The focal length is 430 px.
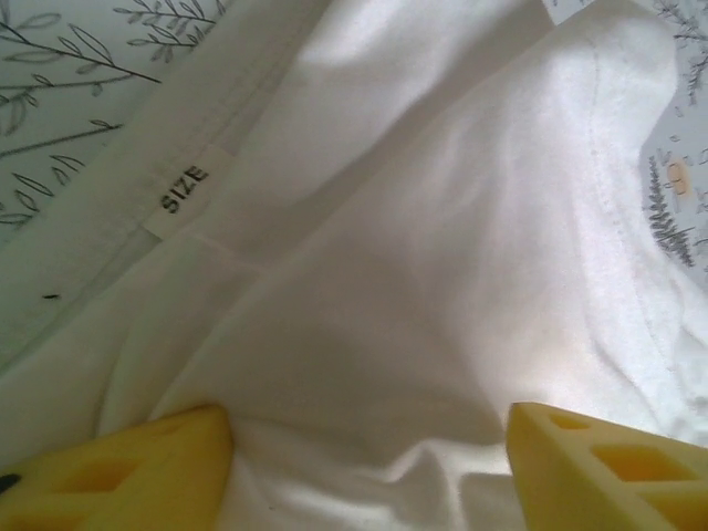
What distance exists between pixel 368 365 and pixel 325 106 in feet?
0.224

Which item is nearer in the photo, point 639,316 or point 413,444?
point 413,444

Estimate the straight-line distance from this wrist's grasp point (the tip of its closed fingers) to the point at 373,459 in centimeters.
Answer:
2.4

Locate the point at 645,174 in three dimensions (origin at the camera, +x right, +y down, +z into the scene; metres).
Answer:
(0.113, -0.036, 0.168)

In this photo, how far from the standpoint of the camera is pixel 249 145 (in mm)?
104

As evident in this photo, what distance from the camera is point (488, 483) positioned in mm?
123

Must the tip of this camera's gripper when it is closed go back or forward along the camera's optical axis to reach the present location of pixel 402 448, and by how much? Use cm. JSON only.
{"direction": "forward", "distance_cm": 2.1}

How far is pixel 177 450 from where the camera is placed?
7.3 centimetres

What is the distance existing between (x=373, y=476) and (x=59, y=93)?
114 millimetres

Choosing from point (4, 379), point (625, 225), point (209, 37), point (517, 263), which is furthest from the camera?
point (625, 225)

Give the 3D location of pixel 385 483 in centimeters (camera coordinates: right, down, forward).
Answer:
(0.7, 5.7, 11.2)

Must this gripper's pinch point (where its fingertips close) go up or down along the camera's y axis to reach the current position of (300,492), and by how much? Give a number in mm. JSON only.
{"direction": "down", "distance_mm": 20}

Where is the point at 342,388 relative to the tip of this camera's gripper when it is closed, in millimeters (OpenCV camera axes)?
(-6, -4, 14)

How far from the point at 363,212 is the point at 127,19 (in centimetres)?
6.9

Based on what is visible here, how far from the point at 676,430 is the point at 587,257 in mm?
82

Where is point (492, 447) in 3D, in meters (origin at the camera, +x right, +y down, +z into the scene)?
(0.039, 0.053, 0.125)

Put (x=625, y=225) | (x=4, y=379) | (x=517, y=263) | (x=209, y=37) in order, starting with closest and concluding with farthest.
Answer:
(x=4, y=379) → (x=209, y=37) → (x=517, y=263) → (x=625, y=225)

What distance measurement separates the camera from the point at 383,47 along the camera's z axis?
121 mm

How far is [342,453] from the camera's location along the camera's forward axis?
0.355 ft

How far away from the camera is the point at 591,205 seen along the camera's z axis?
14.9 cm

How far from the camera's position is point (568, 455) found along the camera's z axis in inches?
2.70

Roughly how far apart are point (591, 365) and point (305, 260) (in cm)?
10.7

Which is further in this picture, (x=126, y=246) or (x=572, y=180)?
(x=572, y=180)

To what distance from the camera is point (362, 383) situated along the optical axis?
11.0 centimetres

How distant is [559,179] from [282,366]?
108mm

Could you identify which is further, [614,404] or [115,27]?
[614,404]

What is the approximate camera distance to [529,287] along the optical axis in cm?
13.6
